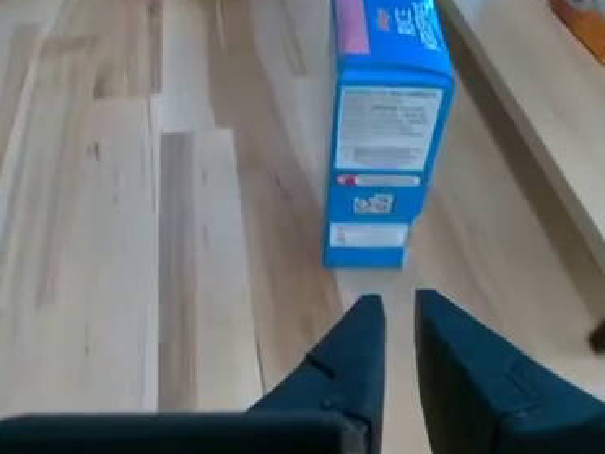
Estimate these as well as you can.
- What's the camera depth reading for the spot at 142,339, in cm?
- 25.2 centimetres
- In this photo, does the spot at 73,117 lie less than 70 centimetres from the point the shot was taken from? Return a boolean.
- True
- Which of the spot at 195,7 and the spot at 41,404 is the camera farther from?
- The spot at 195,7
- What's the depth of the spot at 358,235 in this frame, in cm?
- 25.4 centimetres
